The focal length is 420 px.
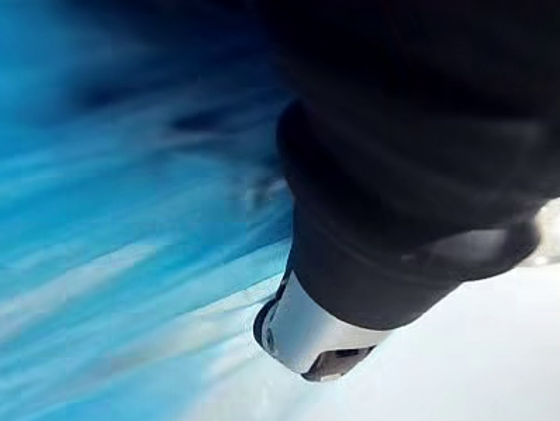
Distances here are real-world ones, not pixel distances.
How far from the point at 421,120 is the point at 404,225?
54mm

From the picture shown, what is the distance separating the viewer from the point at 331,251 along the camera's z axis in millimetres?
208

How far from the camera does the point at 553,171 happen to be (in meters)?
0.148

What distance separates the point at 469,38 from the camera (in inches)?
4.90

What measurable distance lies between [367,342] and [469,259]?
11.2cm

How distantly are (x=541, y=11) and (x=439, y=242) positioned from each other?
0.094 m

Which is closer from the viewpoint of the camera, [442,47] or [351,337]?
[442,47]

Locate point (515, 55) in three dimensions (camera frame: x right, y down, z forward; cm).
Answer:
(6.7, -4.4, 12.4)

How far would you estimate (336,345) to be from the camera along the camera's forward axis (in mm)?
282

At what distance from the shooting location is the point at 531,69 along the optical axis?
0.413ft

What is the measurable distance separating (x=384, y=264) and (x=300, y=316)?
0.314ft

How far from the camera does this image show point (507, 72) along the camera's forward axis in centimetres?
12.6

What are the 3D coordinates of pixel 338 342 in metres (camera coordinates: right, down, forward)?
(0.039, 0.089, 0.277)

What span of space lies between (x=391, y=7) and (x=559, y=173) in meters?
0.083

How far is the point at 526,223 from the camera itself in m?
0.189

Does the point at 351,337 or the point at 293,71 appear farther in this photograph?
the point at 351,337

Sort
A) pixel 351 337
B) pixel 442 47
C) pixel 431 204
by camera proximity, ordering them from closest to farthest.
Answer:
pixel 442 47, pixel 431 204, pixel 351 337

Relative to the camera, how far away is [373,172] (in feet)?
0.563

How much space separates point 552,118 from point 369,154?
61 mm

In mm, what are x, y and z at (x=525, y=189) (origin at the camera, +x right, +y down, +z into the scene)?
(91, -8, 156)

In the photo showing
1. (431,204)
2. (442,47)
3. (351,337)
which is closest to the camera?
(442,47)

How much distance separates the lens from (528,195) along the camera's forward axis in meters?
0.159
